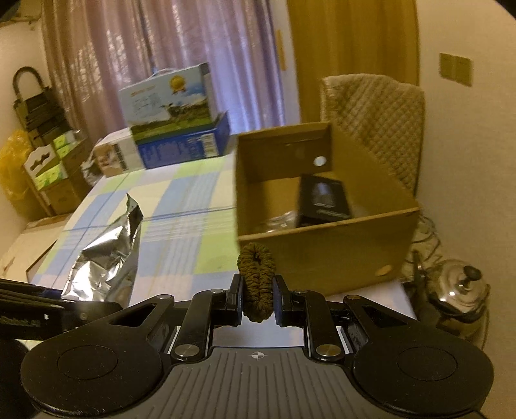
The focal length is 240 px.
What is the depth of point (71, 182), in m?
1.07
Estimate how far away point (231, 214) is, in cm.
49.1
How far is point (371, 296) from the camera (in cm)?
29.4
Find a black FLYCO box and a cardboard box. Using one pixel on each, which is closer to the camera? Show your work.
Black FLYCO box: at (323, 202), depth ~ 34.1 cm
Cardboard box: at (362, 250), depth ~ 25.5 cm
Depths: 25.5 < 34.1
Closer: cardboard box
